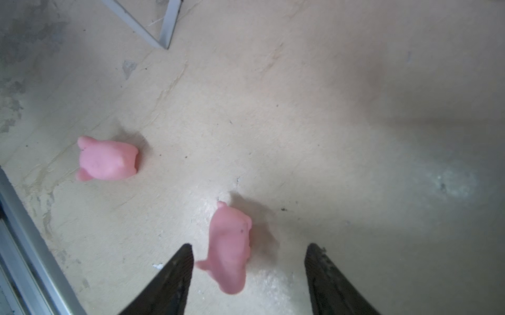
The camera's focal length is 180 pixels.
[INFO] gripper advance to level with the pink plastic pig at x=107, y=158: 5.9 cm.
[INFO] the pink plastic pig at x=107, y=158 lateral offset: 10.6 cm to the left.
